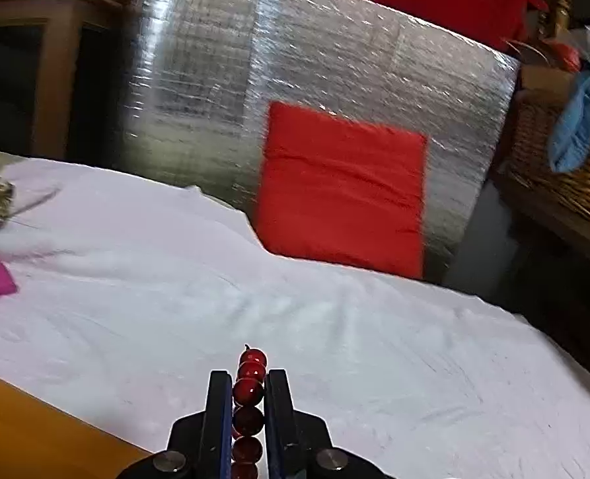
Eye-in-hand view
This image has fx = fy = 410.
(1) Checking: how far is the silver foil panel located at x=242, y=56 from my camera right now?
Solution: about 36.6 inches
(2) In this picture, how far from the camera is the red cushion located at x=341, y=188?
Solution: about 35.6 inches
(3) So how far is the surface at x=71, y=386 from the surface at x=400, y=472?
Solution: about 12.6 inches
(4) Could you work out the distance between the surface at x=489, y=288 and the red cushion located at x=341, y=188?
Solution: about 26.6 inches
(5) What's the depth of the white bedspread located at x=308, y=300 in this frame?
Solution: about 23.4 inches
